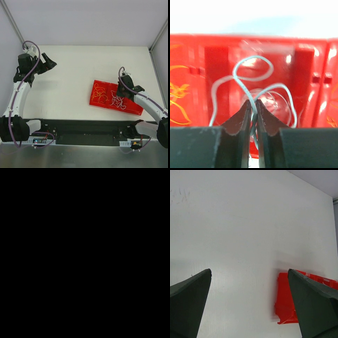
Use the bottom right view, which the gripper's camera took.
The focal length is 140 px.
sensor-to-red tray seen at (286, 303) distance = 440 mm
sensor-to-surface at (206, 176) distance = 376 mm
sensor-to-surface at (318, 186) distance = 737 mm
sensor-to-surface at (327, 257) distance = 734 mm
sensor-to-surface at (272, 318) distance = 462 mm
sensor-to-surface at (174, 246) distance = 309 mm
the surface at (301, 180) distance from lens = 658 mm
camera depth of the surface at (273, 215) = 520 mm
